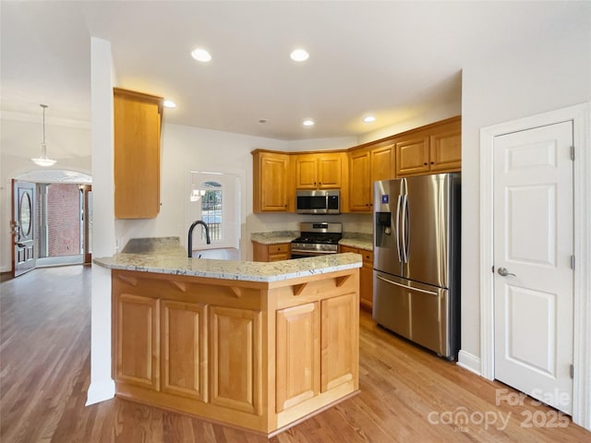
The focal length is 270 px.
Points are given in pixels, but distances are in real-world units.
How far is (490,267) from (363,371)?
1.38 m

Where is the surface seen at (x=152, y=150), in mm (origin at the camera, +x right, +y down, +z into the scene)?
(-1295, -641, 2465)

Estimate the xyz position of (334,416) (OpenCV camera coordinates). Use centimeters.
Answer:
(26, 130, 181)

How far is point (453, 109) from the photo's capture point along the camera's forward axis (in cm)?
321

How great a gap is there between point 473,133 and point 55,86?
4.53 meters

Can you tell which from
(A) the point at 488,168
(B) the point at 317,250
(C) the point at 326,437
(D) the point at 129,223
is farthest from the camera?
(B) the point at 317,250

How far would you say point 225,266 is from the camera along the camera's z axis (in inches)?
68.3

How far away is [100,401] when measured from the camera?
1.93 m

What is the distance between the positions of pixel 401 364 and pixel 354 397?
2.34 ft

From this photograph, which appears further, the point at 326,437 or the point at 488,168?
the point at 488,168

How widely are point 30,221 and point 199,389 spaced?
23.5 ft

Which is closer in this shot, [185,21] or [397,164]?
[185,21]

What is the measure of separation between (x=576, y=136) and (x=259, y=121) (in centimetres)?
329

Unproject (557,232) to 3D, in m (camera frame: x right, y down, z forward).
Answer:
(1.79, 0.07, 1.86)

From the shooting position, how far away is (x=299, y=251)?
4367 mm

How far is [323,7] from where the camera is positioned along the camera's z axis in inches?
66.3

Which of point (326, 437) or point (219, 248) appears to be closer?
point (326, 437)

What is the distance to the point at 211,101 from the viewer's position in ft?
10.4

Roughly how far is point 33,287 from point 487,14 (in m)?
7.10

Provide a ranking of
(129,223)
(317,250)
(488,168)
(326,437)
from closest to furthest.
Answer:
(326,437) → (488,168) → (129,223) → (317,250)

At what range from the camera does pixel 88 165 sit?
5.08 metres

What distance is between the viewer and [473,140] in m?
2.35

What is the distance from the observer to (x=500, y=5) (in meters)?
1.67
